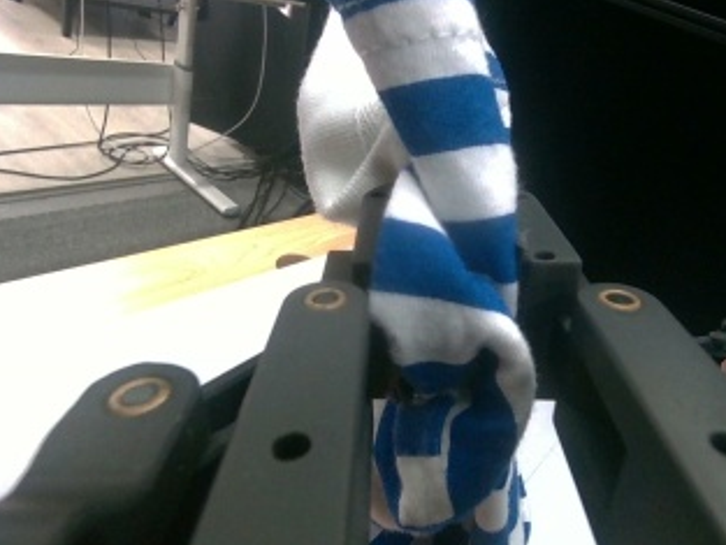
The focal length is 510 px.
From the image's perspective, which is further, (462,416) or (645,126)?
(645,126)

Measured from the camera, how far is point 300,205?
211.2 cm

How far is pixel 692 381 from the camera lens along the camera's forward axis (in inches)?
2.31

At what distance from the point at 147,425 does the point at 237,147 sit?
2511 mm

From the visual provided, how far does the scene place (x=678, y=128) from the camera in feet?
3.274

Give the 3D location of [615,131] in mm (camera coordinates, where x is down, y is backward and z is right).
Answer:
(-320, -1085, 571)

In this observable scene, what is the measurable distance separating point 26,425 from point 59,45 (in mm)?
3152

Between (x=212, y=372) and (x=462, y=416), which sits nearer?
(x=462, y=416)

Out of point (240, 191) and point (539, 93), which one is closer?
point (539, 93)

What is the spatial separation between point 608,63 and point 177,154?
5.211 ft

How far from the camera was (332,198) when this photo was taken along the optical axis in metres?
0.124

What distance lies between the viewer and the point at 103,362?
37.0 cm

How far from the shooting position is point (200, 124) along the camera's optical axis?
2.226 meters

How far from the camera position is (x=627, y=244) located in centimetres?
110.8

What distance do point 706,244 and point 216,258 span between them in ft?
3.240

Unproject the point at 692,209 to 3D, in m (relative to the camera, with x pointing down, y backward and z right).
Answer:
(-0.133, -1.002, 0.699)

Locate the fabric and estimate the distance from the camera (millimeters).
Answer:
[446, 284], 78 millimeters

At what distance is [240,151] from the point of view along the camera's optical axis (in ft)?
7.854
